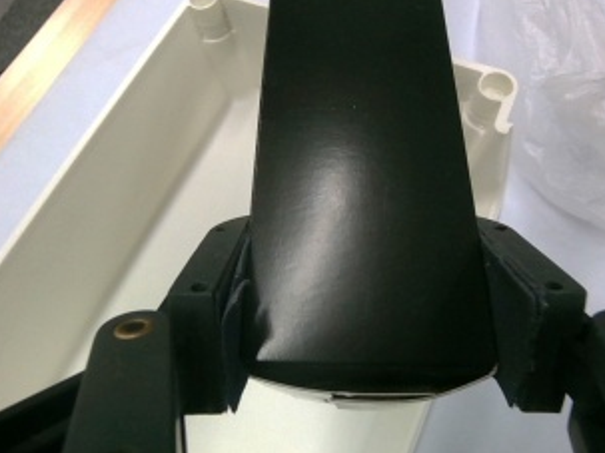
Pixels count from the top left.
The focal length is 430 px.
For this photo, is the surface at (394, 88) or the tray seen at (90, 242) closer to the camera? surface at (394, 88)
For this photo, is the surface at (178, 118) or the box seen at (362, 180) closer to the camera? box seen at (362, 180)
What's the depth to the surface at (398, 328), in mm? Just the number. 80
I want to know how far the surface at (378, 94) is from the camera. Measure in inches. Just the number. 4.1
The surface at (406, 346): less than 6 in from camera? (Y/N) Y
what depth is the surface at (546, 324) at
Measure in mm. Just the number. 67
